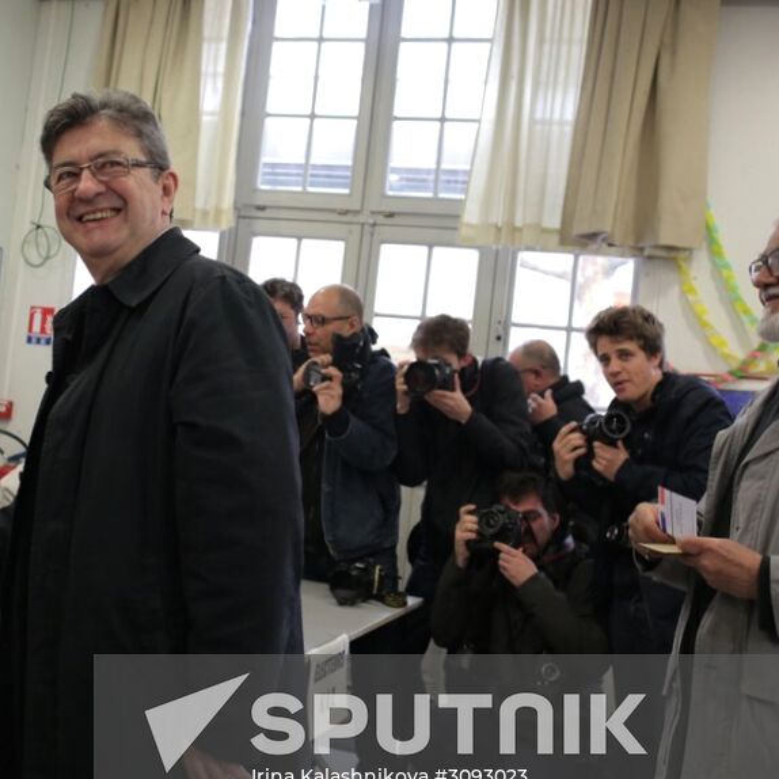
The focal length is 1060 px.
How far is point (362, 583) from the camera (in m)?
2.904
